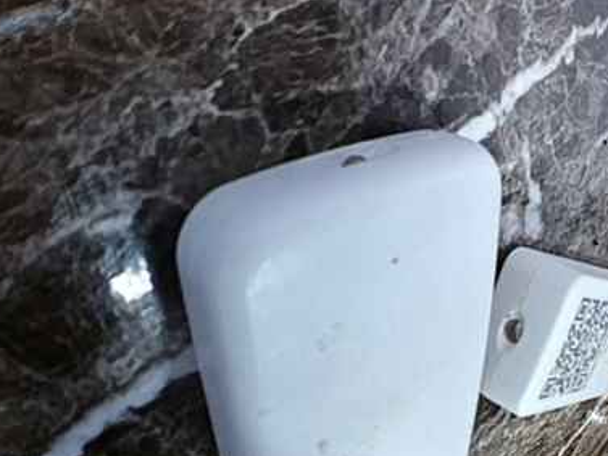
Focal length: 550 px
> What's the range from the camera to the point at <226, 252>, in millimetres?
61
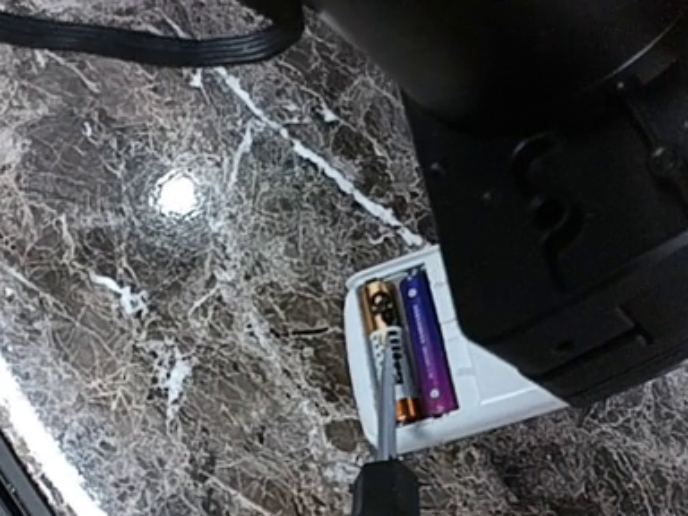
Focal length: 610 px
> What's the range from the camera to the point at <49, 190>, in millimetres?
277
